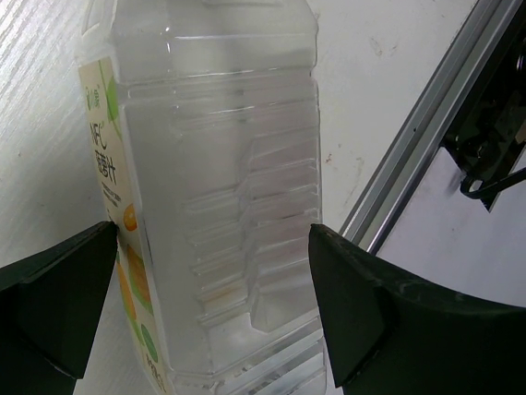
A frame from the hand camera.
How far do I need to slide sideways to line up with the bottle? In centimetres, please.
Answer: 0.3 cm to the left.
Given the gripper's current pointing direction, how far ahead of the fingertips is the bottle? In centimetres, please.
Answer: 1.6 cm.
